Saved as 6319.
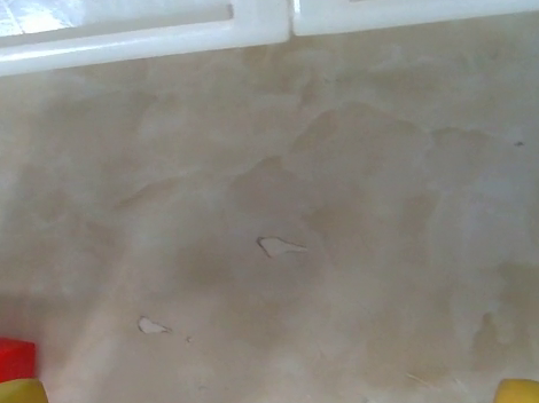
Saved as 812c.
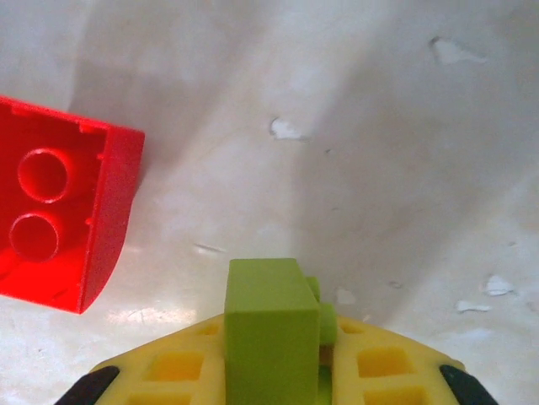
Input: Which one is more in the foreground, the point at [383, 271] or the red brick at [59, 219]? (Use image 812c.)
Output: red brick at [59, 219]
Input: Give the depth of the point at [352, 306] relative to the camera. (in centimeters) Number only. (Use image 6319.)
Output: 15.2
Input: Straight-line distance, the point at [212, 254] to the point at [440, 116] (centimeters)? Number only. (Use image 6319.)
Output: 9.1
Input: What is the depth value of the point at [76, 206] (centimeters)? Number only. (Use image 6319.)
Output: 16.0
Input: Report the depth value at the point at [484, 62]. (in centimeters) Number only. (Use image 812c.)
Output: 9.4
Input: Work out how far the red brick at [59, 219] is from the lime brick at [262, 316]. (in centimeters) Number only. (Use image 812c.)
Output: 5.8
